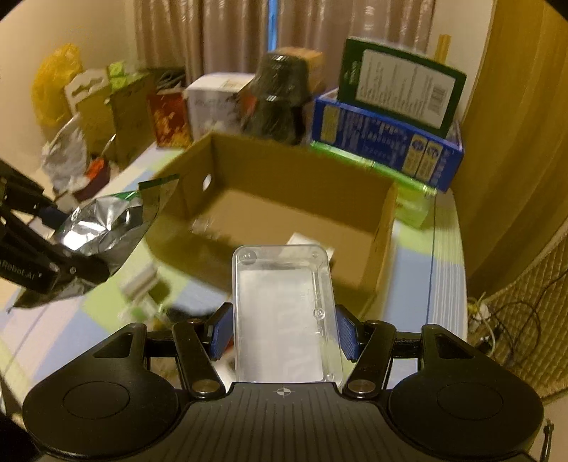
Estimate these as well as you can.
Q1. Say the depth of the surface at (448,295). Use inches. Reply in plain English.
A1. From the viewpoint of this photo, the surface at (448,295) is 15.4 inches away.

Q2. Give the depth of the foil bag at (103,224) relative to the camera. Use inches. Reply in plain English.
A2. The depth at the foil bag at (103,224) is 6.5 inches.

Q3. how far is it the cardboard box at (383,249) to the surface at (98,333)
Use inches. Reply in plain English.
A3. Measured in 3D, the distance from the cardboard box at (383,249) to the surface at (98,333) is 16.5 inches.

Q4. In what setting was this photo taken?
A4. It was taken indoors, at a cluttered table with curtains nearby.

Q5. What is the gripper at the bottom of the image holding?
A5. A white rectangular object

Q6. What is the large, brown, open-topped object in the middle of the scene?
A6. It is an open cardboard box.

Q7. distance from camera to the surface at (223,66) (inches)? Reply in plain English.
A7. The range from the camera to the surface at (223,66) is 41.5 inches.

